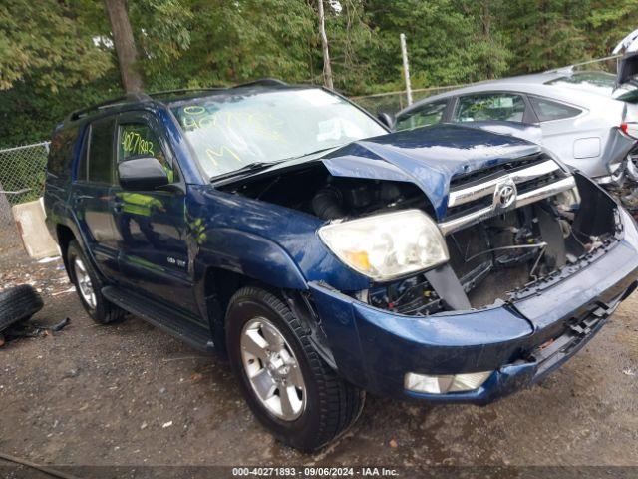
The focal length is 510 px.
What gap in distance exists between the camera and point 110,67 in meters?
12.7

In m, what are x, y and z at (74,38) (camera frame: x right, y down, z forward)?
(-5.76, -4.72, 11.97)

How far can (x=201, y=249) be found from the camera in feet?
8.93

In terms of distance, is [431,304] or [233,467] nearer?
[431,304]

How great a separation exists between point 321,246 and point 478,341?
0.73 meters

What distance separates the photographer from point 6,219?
9.55 meters

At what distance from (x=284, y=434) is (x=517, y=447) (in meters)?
1.16

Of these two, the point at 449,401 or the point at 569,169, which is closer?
the point at 449,401

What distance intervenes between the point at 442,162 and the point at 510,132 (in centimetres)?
92

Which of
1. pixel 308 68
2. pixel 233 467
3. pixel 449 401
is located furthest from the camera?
pixel 308 68

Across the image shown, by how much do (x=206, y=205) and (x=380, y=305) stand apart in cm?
111

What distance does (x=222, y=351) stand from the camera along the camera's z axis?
2967 millimetres

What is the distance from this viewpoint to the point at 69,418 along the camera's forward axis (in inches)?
130

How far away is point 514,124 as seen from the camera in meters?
3.25

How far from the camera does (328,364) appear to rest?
88.0 inches

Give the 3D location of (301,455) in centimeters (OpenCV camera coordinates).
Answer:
(-9, 111, 262)

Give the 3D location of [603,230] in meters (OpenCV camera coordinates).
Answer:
(1.65, -0.06, 2.96)

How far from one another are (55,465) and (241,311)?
1.41 m

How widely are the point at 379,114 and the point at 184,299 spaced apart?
2.29 meters

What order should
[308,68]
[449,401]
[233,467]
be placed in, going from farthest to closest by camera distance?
[308,68] → [233,467] → [449,401]

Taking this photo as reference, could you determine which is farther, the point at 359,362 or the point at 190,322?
the point at 190,322

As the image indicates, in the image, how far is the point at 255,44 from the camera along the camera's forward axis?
43.9 ft

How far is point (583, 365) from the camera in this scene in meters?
3.10
